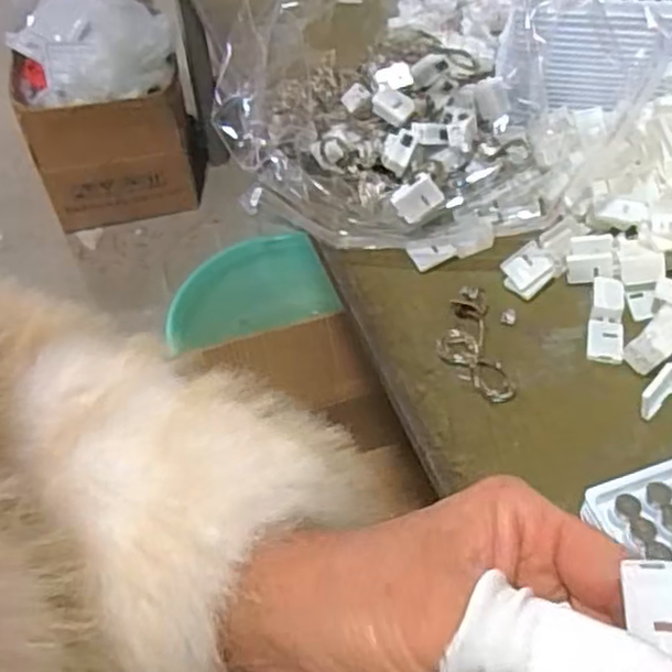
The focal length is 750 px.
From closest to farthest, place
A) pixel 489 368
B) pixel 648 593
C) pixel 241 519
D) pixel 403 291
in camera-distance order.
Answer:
pixel 648 593
pixel 241 519
pixel 489 368
pixel 403 291

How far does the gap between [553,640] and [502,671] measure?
0.052 feet

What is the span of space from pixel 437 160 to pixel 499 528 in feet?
0.995

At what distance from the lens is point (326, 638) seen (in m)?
0.227

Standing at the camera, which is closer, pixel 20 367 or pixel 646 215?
pixel 20 367

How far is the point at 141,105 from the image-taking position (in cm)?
138.9

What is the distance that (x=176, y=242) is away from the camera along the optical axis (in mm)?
1563

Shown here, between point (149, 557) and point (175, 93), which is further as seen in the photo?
point (175, 93)

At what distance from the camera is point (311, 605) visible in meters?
0.233

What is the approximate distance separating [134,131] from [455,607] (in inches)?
53.39

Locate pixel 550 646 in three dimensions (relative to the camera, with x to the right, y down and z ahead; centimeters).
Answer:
(5.7, 8.1, 20.3)

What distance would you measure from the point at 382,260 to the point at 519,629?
0.926ft

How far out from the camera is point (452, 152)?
1.573 feet

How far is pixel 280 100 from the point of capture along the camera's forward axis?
1.709 ft

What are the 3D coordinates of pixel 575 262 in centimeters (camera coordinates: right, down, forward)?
(14.1, -4.3, 42.8)

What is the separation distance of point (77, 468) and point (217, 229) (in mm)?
1299

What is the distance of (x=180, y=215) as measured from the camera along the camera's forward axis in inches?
60.60

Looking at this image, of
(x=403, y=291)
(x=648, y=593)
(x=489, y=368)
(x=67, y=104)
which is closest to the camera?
(x=648, y=593)

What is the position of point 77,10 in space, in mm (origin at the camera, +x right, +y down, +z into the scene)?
(-485, -615, 1387)

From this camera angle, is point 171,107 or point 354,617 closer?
point 354,617

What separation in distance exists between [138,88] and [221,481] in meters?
1.260

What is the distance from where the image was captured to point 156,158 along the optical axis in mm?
1440

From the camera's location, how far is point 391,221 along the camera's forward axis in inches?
18.40
